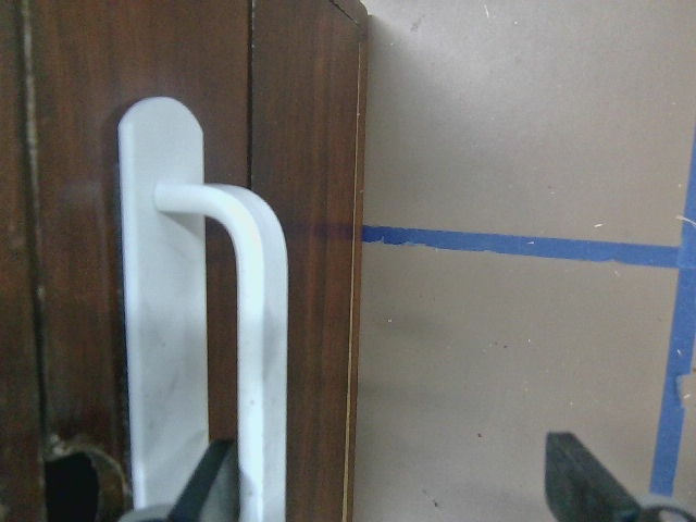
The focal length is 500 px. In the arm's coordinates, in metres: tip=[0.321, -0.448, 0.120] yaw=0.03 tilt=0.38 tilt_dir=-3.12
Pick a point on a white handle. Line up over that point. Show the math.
White handle: pixel (160, 136)
Where the gripper would land: (457, 349)
Offset right in the image ≈ -0.046 m
Offset up in the image ≈ 0.093 m
Image right, in the arm's axes = (cos(yaw), sin(yaw)) = (cos(0.03), sin(0.03)) = (1.000, 0.030)
Image up, in the arm's axes = (-sin(yaw), cos(yaw)) = (-0.030, 1.000)
Move = offset right × image right + offset up × image up = -0.046 × (1.000, 0.030) + 0.093 × (-0.030, 1.000) = (-0.049, 0.092) m
Target = tip + move = (0.321, -0.448) + (-0.049, 0.092) = (0.272, -0.356) m
Distance to move = √((-0.049)² + 0.092²) = 0.104 m
Lined up already (within 0.02 m)? 0.104 ≥ 0.02, so no
